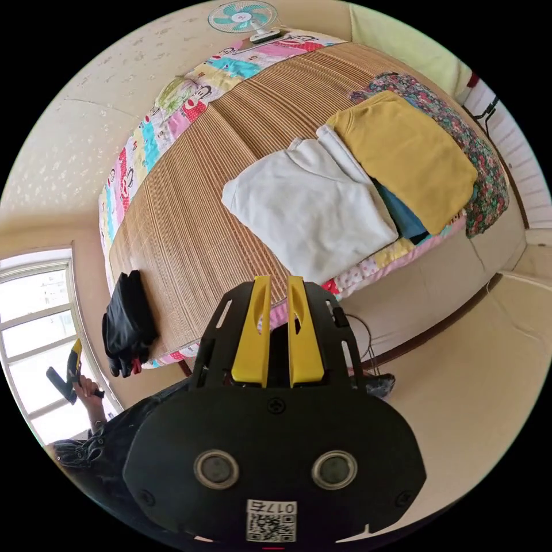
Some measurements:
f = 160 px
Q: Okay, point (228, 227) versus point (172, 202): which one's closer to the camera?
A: point (228, 227)
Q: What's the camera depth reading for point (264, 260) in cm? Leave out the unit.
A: 37.2
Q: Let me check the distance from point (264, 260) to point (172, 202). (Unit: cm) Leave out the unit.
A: 41.5
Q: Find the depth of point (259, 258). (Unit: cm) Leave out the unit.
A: 37.7
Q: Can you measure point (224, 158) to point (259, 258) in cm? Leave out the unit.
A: 32.3
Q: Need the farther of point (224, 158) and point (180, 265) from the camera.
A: point (180, 265)
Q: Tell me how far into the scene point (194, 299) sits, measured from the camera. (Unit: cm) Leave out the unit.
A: 46.9
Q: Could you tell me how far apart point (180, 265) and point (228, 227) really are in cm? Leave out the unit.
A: 21.9
